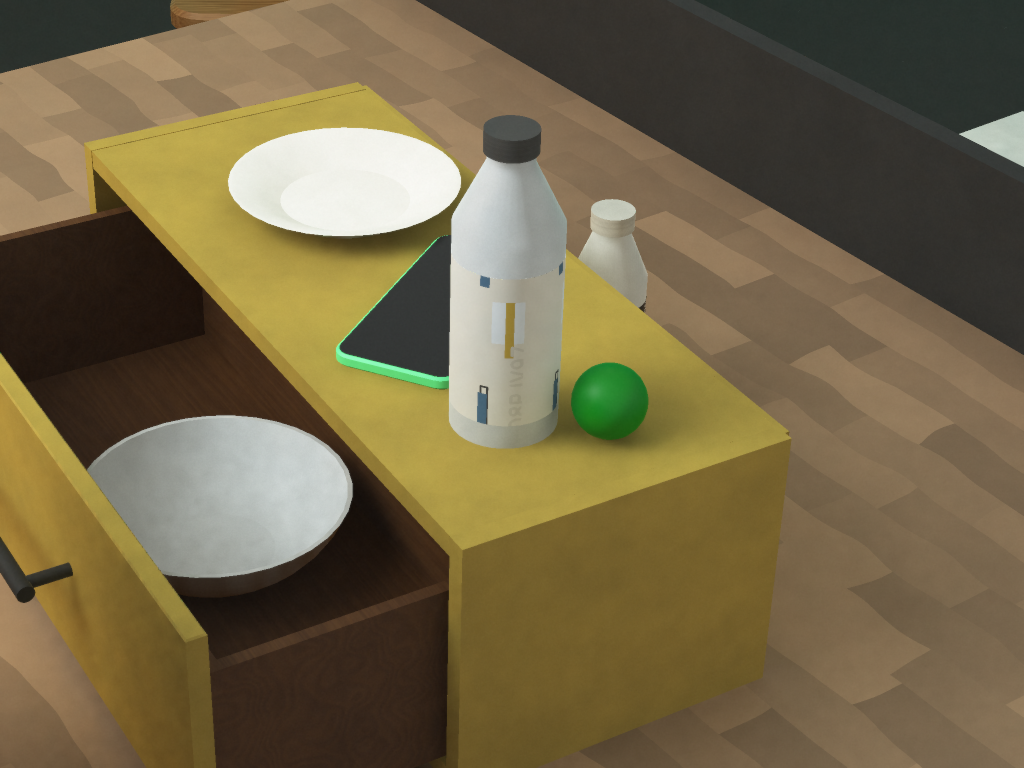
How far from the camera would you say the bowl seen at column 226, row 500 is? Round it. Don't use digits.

one hundred thirty-nine centimetres

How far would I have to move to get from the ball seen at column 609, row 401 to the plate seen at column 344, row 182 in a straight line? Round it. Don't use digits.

thirty-four centimetres

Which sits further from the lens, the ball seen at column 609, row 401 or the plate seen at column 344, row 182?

the plate

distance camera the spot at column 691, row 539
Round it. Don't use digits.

one hundred nineteen centimetres

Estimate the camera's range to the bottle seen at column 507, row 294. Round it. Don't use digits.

one hundred twelve centimetres

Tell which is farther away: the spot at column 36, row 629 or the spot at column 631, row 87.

the spot at column 631, row 87

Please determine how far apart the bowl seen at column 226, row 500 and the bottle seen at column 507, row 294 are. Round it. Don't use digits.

thirty-four centimetres

